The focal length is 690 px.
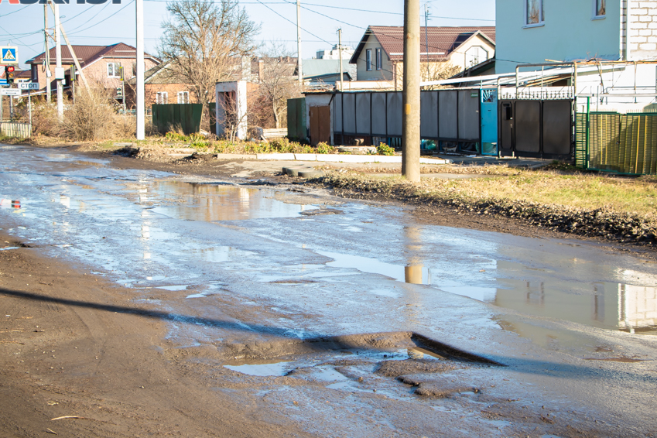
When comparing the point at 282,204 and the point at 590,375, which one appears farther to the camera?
the point at 282,204

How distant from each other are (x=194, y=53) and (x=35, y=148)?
71.1 feet

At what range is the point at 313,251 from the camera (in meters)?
9.39

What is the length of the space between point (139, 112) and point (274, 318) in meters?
30.5

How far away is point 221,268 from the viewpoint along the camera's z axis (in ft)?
27.5

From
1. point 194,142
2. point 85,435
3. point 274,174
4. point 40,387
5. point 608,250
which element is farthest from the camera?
point 194,142

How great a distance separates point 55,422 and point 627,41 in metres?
28.1

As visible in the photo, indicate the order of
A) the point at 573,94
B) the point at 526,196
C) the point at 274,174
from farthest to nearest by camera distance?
1. the point at 573,94
2. the point at 274,174
3. the point at 526,196

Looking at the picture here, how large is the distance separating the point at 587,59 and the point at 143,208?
2099cm

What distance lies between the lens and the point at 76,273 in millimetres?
8159

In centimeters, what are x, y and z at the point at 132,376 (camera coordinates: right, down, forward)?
(-138, 111, 489)

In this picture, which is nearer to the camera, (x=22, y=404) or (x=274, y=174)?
(x=22, y=404)

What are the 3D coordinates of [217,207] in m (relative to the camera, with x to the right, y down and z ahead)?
(-2.21, -0.24, 13.91)

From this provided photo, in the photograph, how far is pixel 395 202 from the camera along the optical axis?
14682mm

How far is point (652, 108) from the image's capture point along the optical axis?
20.2 m

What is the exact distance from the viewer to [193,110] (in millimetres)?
41680

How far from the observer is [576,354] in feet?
17.2

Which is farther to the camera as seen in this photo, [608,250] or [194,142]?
[194,142]

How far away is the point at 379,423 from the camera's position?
4.06 m

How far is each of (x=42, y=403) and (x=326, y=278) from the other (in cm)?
391

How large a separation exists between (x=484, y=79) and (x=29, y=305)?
2466cm

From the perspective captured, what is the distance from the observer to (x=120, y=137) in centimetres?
4055

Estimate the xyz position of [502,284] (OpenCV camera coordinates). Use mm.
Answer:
(1900, 713, 7523)
